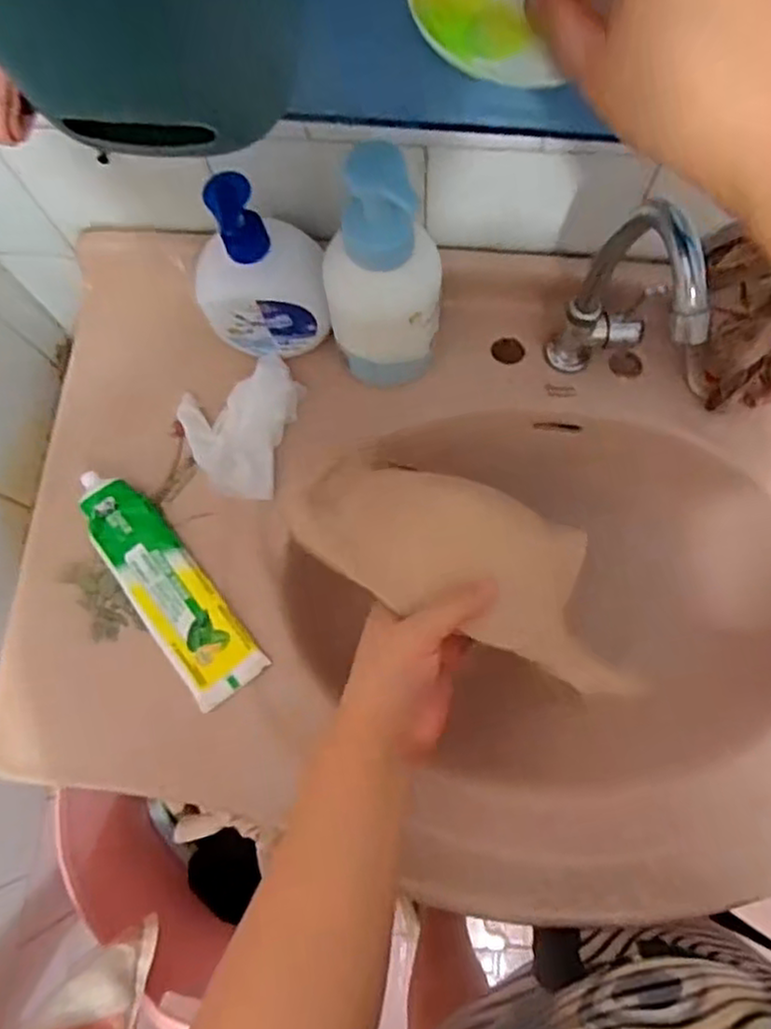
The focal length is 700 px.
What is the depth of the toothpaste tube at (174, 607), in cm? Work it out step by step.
Edges: (84, 473), (239, 689)
Actual span ≈ 20.1 cm
Span in pixels = √((239 − 84)² + (689 − 473)²) = 266 px
Depth = focal length × actual span / span in pixels = 700 × 20.1 / 266 = 52.9 cm
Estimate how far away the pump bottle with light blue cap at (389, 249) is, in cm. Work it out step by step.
Edges: (383, 142), (381, 387)
Actual span ≈ 17.2 cm
Span in pixels = √((383 − 381)² + (387 − 142)²) = 245 px
Depth = focal length × actual span / span in pixels = 700 × 17.2 / 245 = 49.1 cm
